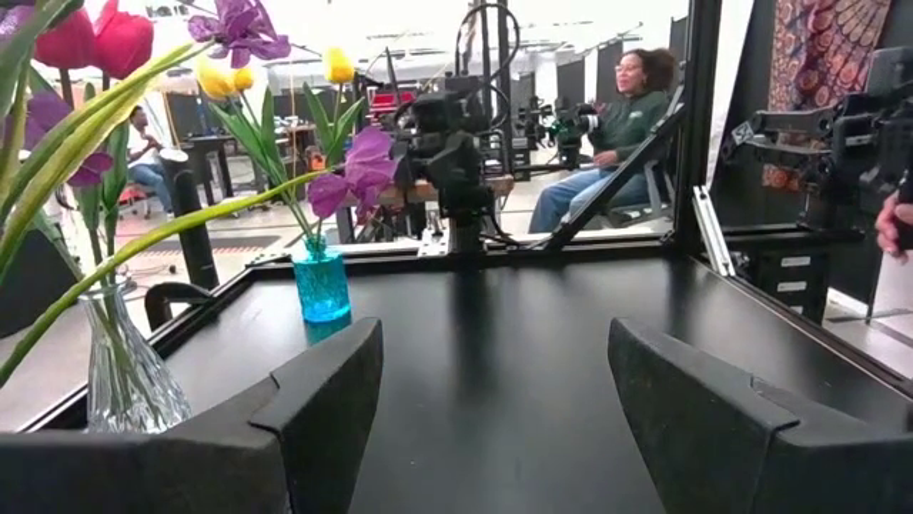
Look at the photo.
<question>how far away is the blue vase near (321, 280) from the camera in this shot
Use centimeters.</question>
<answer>58.5 cm</answer>
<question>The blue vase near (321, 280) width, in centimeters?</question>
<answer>6.0 cm</answer>
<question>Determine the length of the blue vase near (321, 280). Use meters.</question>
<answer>0.107 m</answer>
